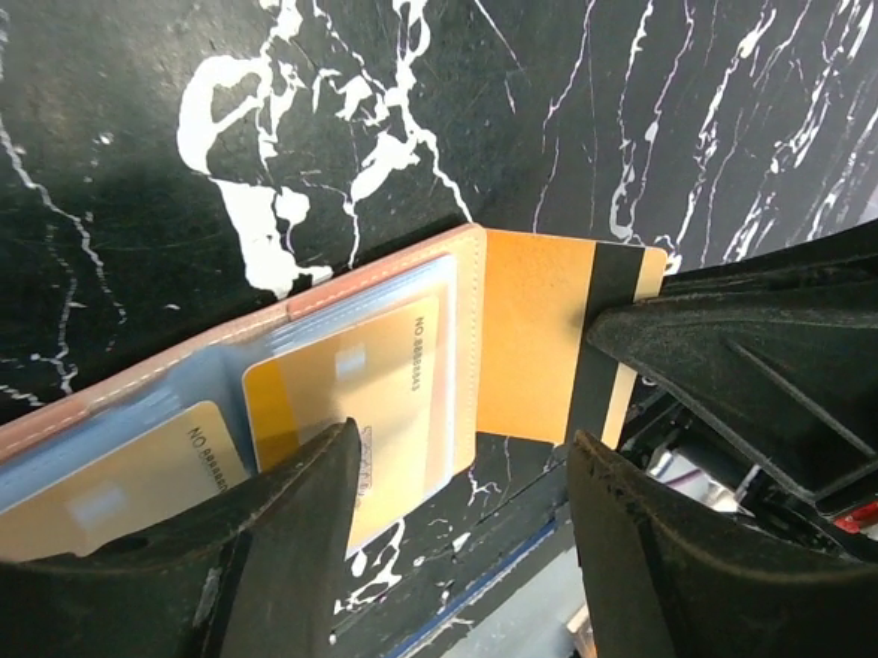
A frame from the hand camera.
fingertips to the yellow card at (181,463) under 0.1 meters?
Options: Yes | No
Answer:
Yes
